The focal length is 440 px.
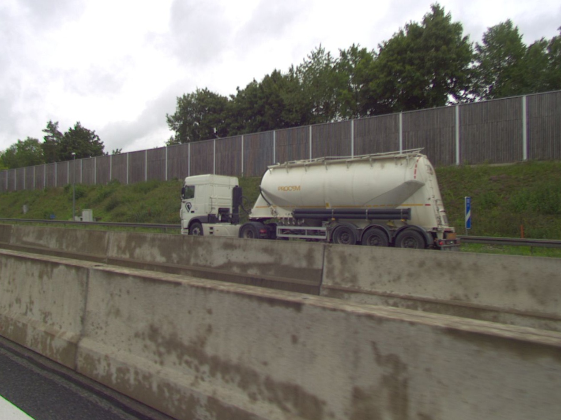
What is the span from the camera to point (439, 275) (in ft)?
19.9

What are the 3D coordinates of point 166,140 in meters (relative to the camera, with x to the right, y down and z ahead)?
(-14.94, -8.81, 56.08)

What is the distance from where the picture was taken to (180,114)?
51436 mm

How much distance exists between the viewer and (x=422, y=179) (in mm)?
16150

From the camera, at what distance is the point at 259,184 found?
76.0ft

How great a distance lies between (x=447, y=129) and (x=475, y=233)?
760 inches

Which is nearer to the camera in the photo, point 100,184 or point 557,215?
point 557,215

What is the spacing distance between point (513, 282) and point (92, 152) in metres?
70.1

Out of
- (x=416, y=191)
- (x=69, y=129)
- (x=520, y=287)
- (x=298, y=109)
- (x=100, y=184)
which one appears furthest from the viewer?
(x=69, y=129)

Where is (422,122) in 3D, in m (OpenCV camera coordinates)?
(10.36, -6.31, 33.73)

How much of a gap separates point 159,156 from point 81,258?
4238 cm

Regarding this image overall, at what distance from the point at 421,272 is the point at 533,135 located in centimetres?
2798

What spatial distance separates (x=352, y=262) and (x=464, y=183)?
417 inches

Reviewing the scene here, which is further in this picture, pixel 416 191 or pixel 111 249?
pixel 416 191

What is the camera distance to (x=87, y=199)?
53641 mm

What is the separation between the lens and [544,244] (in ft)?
63.7

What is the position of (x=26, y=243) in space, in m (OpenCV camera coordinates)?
(-8.03, 1.05, 13.21)

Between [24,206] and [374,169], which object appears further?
[24,206]

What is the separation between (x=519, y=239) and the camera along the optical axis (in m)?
19.9

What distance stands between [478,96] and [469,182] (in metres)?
22.2

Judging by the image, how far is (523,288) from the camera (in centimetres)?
553

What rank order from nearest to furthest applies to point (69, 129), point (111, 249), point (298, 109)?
point (111, 249) < point (298, 109) < point (69, 129)

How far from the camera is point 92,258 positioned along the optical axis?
424 inches
